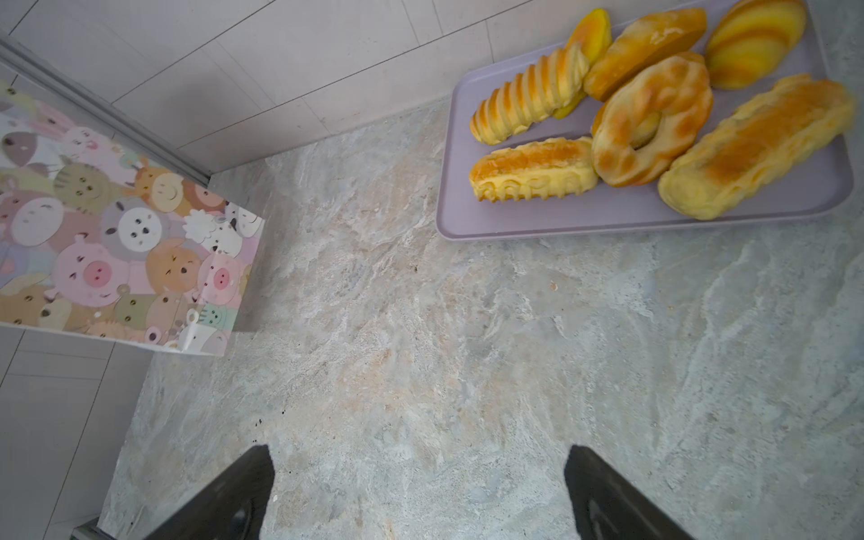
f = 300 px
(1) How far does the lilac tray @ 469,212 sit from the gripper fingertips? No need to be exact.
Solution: 14 inches
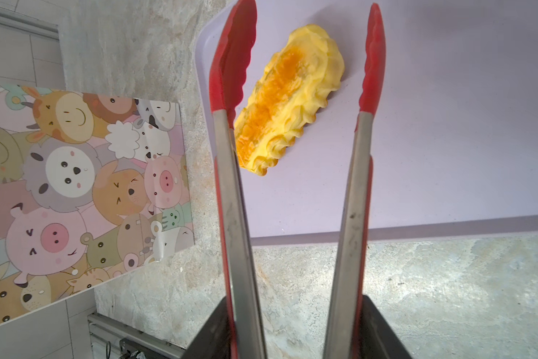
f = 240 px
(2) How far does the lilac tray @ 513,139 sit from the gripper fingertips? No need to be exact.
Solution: 7 inches
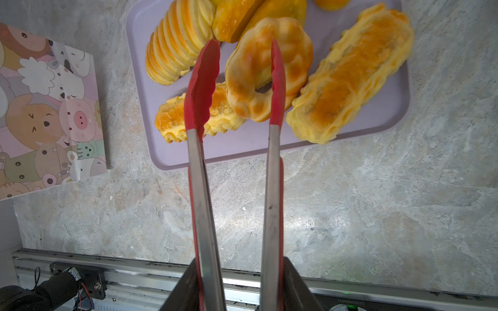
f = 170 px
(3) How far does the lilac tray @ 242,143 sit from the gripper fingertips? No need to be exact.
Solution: 8 inches
